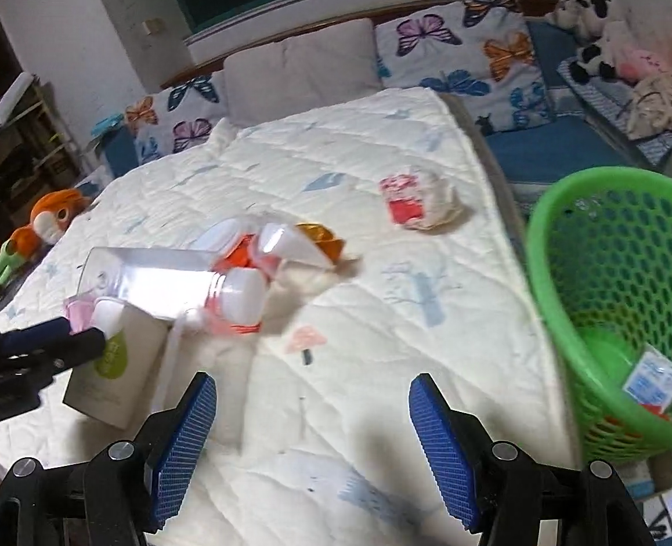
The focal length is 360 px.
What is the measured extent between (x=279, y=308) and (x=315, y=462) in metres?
0.124

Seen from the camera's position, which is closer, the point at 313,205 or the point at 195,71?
the point at 313,205

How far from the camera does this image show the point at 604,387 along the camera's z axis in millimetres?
147

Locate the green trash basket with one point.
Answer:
[651,308]

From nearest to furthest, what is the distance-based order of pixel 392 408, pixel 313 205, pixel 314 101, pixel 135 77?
1. pixel 392 408
2. pixel 313 205
3. pixel 314 101
4. pixel 135 77

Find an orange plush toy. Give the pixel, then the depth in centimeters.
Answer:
(47, 220), 57.2 centimeters

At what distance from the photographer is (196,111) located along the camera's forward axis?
121.5cm

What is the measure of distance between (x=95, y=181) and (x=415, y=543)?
206.4 centimetres

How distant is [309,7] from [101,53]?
44.30 inches

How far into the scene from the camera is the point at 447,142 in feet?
1.252

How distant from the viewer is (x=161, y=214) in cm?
47.3

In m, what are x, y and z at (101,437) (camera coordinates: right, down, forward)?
(-0.179, 0.126, 0.211)

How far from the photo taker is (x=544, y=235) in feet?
0.745

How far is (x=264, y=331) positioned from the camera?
0.252 m

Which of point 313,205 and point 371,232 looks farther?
point 313,205

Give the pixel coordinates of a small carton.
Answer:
(651, 376)

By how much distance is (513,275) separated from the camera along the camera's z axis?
22.1 centimetres

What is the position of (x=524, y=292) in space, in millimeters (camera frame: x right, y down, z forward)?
(122, 12, 208)

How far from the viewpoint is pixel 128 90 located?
141.2cm

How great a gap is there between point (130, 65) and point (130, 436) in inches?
71.13
